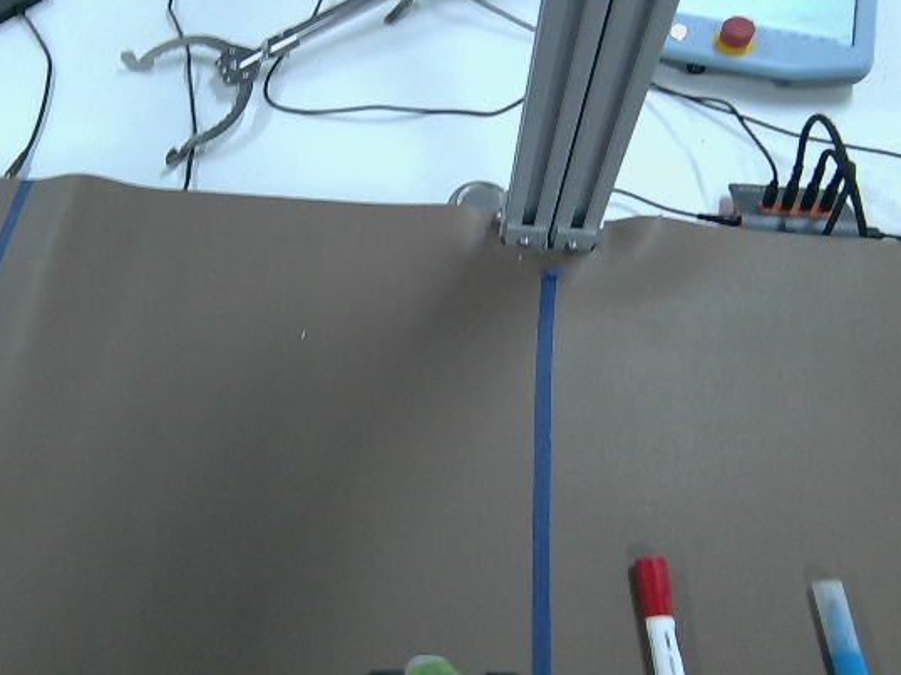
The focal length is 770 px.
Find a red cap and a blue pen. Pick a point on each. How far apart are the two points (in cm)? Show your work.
Red cap: pixel (650, 568), depth ≈ 42.4 cm
Blue pen: pixel (848, 660), depth ≈ 39.0 cm
Offset across the image ≈ 9.6 cm
Depth offset = 42.4 - 39.0 = 3.4 cm
Straight-line distance = sqrt(offset across the image^2 + depth offset^2) = sqrt(9.6^2 + 3.4^2) = 10.2 cm
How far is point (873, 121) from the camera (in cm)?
76.3
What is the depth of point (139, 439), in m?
0.49
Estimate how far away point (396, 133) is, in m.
0.76
